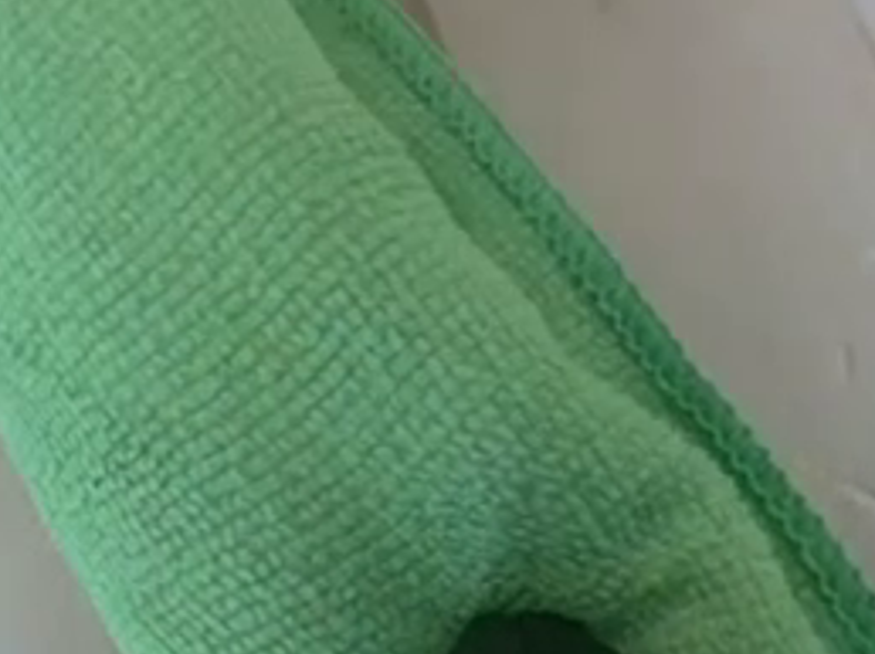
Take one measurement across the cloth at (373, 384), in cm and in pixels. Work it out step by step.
Actual span ≈ 6.5 cm
Edge pixels: (97, 600), (578, 225)
Span in pixels = sqrt((578 - 97)^2 + (600 - 225)^2) = 610 px
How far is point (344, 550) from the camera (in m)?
0.107
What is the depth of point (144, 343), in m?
0.112
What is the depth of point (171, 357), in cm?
11.1
